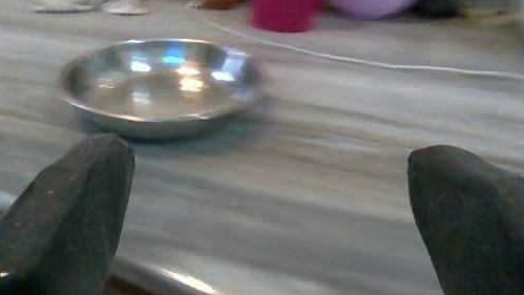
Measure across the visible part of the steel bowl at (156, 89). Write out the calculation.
Real size ~ 14.8 cm
Opposite edges: (62, 89), (260, 89)
Apparent size = 260 - 62 = 198 px
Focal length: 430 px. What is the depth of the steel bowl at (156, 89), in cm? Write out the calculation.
Depth = focal length * real size / apparent size = 430 * 14.8 / 198 = 32.1 cm
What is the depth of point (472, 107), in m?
0.356
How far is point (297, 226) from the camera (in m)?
0.233
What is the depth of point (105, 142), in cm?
9.0
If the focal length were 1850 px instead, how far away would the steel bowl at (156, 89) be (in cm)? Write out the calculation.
Depth = focal length * real size / apparent size = 1850 * 14.8 / 198 = 138.3 cm
